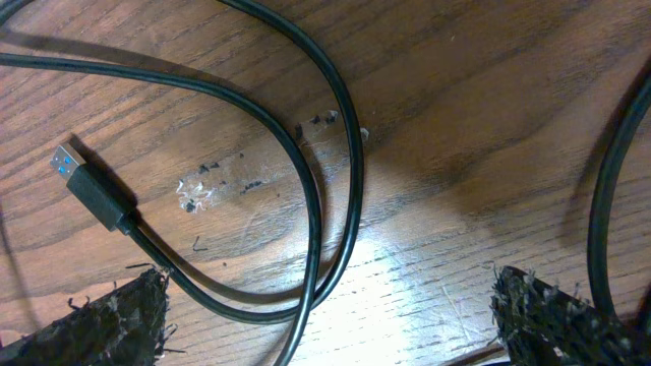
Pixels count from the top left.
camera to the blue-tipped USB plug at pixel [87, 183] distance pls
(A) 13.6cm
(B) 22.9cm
A
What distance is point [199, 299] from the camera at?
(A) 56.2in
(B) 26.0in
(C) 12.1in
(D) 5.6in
D
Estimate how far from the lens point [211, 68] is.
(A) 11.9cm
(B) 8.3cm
A
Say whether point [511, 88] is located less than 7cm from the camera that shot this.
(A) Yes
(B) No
B
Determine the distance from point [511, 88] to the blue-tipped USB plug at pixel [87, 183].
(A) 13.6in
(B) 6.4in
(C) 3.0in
B
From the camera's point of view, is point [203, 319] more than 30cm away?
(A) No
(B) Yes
A
